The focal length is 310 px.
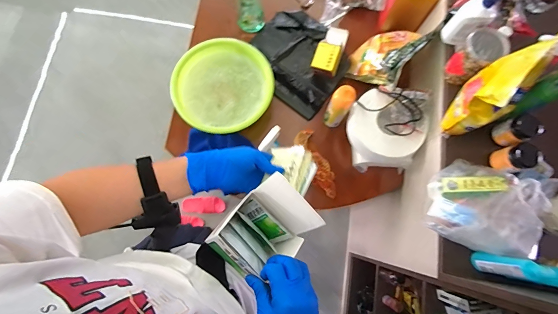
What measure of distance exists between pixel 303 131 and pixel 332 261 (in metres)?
0.917

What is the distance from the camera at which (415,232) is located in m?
1.052

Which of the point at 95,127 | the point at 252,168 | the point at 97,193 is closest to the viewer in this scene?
the point at 97,193

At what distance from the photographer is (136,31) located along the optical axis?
205.8 cm

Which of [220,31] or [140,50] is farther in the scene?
[140,50]

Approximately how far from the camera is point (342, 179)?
3.512ft

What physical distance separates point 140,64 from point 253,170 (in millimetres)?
1964

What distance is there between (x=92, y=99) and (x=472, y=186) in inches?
84.80

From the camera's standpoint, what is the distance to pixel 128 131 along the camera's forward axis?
2143 mm

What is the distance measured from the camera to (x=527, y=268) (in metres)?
0.617

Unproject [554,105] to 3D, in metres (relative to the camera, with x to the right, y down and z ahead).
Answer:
(0.858, -0.161, 0.971)

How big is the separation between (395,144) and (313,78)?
39.9 centimetres

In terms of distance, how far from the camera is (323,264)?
1737 millimetres

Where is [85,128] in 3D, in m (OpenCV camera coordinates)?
(-1.276, -0.184, 2.053)

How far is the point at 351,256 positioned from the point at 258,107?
94.5 centimetres

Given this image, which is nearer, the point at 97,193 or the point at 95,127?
the point at 97,193

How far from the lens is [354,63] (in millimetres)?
1091

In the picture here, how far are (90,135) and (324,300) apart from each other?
180.0cm

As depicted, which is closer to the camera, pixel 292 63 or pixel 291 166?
pixel 291 166

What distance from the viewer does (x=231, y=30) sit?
1.258 metres

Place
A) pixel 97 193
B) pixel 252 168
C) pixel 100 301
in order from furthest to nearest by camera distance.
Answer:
pixel 252 168 > pixel 97 193 > pixel 100 301

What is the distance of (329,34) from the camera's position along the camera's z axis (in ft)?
3.669

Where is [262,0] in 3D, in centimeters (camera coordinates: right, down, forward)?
(-7.1, -65.3, 130.5)
